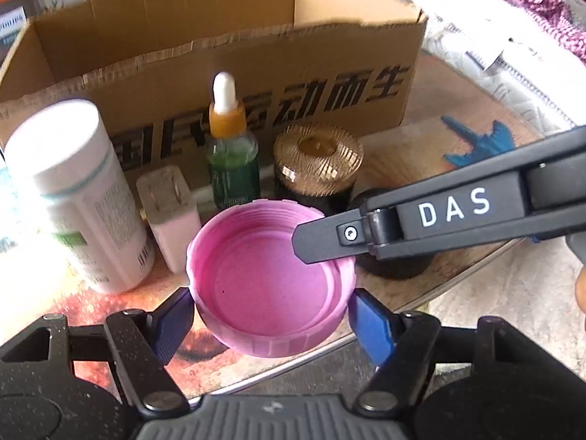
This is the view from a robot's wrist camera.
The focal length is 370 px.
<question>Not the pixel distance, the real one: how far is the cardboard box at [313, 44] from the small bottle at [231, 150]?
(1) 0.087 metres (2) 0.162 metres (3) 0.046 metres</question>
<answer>1</answer>
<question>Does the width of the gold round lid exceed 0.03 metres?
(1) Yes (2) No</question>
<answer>1</answer>
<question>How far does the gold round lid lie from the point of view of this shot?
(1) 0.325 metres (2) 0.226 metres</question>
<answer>2</answer>
